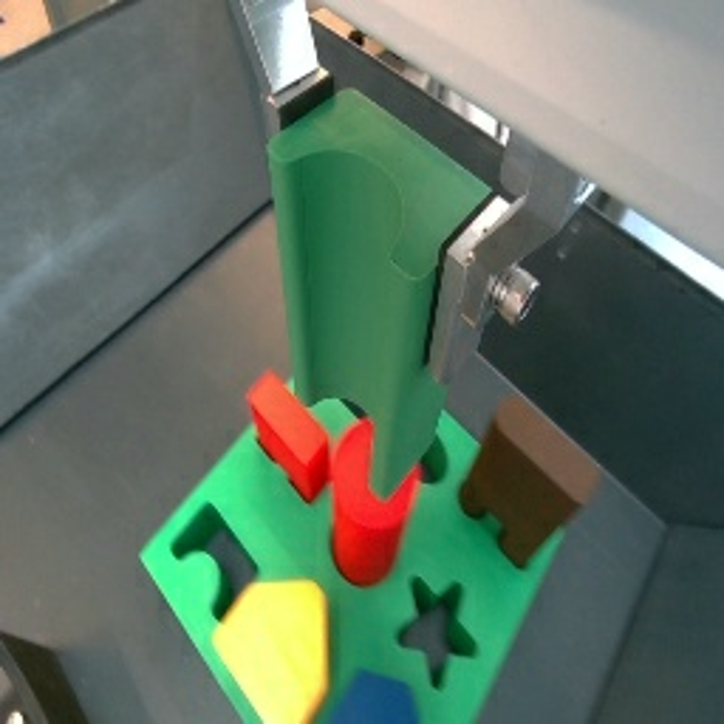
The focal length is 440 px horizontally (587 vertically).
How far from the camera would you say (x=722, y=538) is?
1.135 feet

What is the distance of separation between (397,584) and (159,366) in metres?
0.290

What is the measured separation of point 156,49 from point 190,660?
1.522 feet

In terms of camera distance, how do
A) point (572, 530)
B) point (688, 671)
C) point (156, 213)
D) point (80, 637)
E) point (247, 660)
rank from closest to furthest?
point (247, 660) → point (688, 671) → point (80, 637) → point (572, 530) → point (156, 213)

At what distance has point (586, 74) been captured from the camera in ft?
0.203

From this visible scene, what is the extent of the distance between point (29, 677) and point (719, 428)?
0.510m

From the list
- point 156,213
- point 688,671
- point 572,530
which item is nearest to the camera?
point 688,671

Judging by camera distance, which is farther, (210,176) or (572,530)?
(210,176)

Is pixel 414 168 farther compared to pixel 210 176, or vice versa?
pixel 210 176

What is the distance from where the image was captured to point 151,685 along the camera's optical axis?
1.095 feet

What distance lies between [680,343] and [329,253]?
1.026 ft

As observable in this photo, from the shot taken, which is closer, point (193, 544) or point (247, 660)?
point (247, 660)

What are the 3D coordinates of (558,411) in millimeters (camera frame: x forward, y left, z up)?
(430, -200, -37)

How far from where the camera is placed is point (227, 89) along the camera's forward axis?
52.3 cm

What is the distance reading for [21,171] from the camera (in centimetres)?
42.0

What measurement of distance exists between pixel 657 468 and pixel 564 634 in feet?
0.448

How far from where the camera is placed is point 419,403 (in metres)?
0.155

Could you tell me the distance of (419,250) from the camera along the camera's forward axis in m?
0.112

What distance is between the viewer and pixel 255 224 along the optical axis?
0.539m

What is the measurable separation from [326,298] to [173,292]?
0.379 m

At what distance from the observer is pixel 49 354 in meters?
0.430

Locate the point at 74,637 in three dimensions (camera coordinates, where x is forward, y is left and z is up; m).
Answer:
(0.346, 0.221, -0.164)

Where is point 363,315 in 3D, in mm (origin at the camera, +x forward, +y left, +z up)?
(161, -3, 13)
